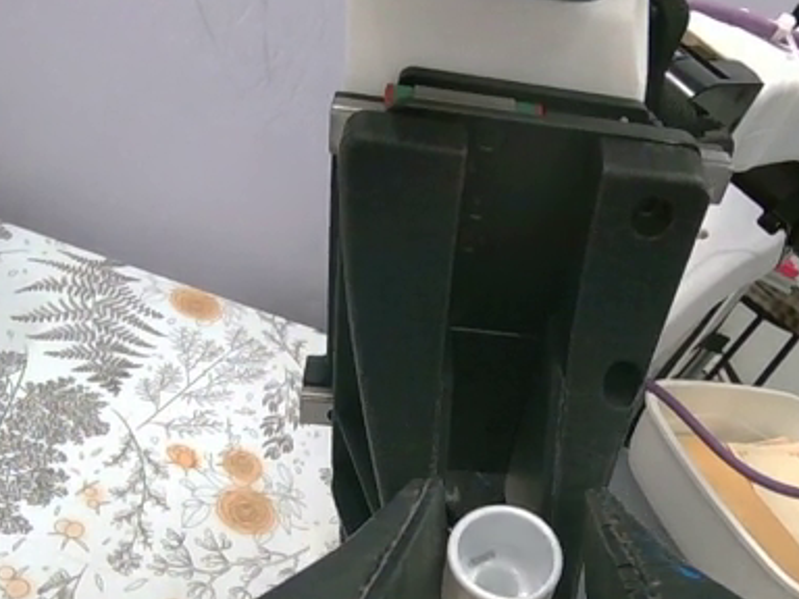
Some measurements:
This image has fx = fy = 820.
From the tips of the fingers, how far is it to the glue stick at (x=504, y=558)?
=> About 1.3 centimeters straight-line.
